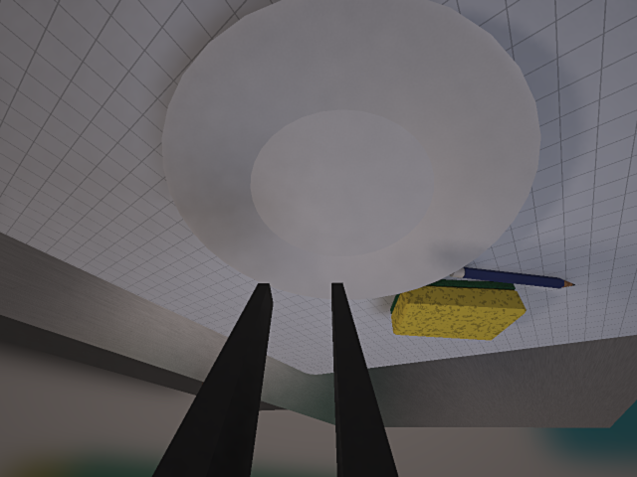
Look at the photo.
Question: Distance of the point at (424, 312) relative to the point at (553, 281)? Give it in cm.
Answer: 9.5

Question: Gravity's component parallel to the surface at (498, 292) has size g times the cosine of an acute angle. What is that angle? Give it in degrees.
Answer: 4

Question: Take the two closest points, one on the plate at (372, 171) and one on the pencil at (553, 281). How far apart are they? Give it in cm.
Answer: 1.7

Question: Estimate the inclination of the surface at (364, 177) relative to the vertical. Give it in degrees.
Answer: 90

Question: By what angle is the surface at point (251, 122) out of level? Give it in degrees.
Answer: 24

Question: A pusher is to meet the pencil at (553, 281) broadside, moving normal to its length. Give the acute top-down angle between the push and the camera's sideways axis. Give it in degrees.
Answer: 88

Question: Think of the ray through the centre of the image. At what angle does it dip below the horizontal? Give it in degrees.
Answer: 42

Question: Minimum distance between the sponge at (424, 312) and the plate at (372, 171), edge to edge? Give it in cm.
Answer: 0.6

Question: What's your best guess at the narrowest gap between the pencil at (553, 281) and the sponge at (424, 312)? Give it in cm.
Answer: 0.6

